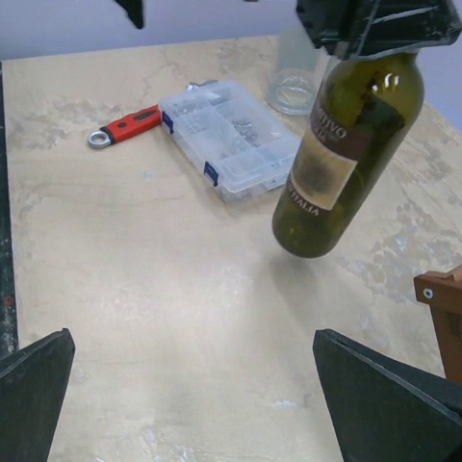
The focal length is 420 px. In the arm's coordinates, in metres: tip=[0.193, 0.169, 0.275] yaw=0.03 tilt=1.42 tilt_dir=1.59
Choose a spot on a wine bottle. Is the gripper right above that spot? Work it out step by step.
Wine bottle: at (367, 110)
Spot straight below the gripper: below the picture
Error right in the picture ≈ 0.126 m
Error up in the picture ≈ 0.190 m
Picture right, in the arm's axes = (cos(yaw), sin(yaw)) = (cos(0.03), sin(0.03)) = (1.000, 0.030)
Picture up, in the arm's axes = (-sin(yaw), cos(yaw)) = (-0.030, 1.000)
Move = error right · picture right + error up · picture up = 0.126 · (1.000, 0.030) + 0.190 · (-0.030, 1.000) = (0.120, 0.194) m
New position = tip + move = (0.193, 0.169) + (0.120, 0.194) = (0.313, 0.363) m
Length of the move = √(0.120² + 0.194²) = 0.228 m
Lined up (within 0.02 m)? 0.228 ≥ 0.02, so no
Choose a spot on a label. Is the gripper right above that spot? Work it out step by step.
Label: at (332, 149)
Spot straight below the gripper: below the picture
Error right in the picture ≈ 0.113 m
Error up in the picture ≈ 0.192 m
Picture right, in the arm's axes = (cos(yaw), sin(yaw)) = (cos(0.03), sin(0.03)) = (1.000, 0.030)
Picture up, in the arm's axes = (-sin(yaw), cos(yaw)) = (-0.030, 1.000)
Move = error right · picture right + error up · picture up = 0.113 · (1.000, 0.030) + 0.192 · (-0.030, 1.000) = (0.107, 0.195) m
New position = tip + move = (0.193, 0.169) + (0.107, 0.195) = (0.300, 0.364) m
Length of the move = √(0.107² + 0.195²) = 0.222 m
Lined up (within 0.02 m)? 0.222 ≥ 0.02, so no
